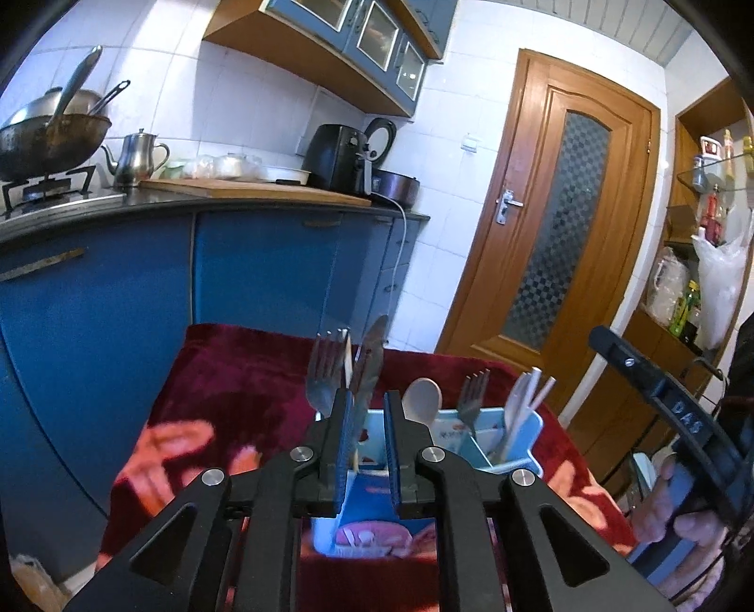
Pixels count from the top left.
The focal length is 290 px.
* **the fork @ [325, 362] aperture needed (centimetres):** 2.1
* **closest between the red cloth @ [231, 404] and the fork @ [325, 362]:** fork
